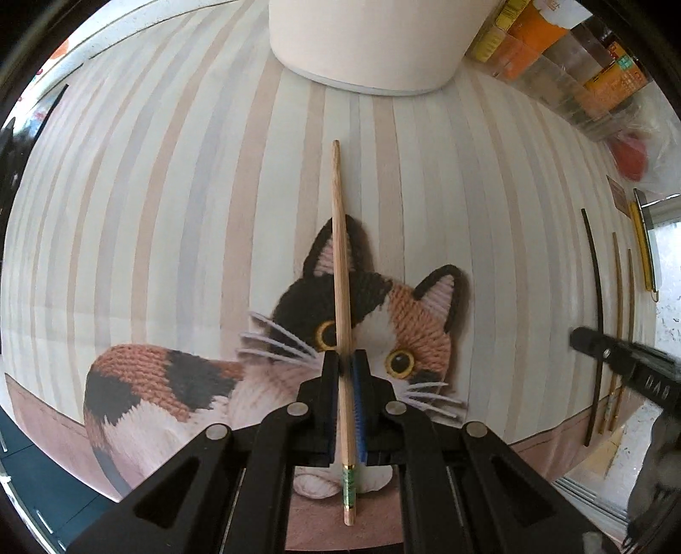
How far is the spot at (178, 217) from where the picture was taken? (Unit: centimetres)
14.1

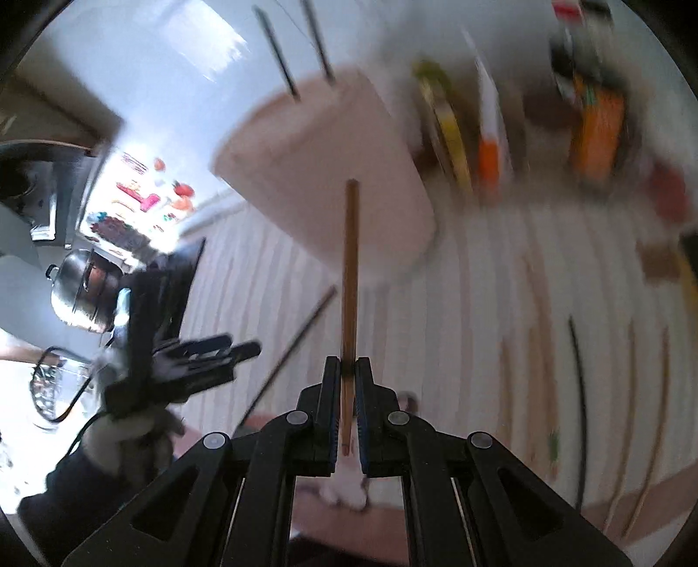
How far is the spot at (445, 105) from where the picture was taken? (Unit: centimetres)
21.7

